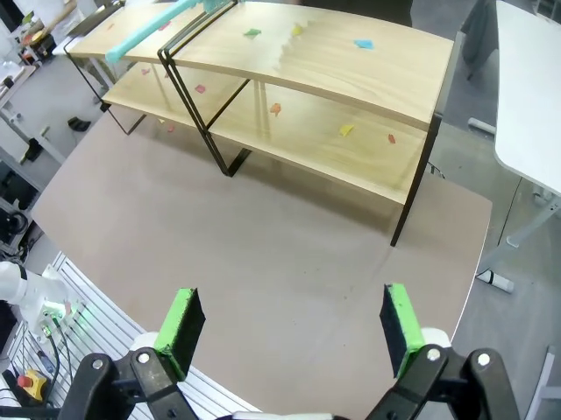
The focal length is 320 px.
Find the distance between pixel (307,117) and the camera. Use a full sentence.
The camera sees pixel (307,117) at a depth of 57.0 cm.
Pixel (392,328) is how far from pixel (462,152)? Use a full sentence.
The distance from pixel (462,152) to pixel (392,328) is 195.6 cm.
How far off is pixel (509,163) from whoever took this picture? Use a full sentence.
The depth of pixel (509,163) is 63.2 cm.
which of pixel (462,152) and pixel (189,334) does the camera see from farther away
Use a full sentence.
Of pixel (462,152) and pixel (189,334), the more distant from the viewpoint is pixel (462,152).
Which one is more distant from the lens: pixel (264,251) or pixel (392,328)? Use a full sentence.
Given pixel (264,251) and pixel (392,328), the farther one from the lens is pixel (264,251).
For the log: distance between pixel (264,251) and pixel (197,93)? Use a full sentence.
The actual distance between pixel (264,251) and pixel (197,93) is close to 38.1 cm.
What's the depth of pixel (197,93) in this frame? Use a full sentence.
The distance from the camera to pixel (197,93) is 65.6 cm.
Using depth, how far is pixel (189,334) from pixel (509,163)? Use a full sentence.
The vector from pixel (189,334) to pixel (509,163) has a length of 81.6 cm.
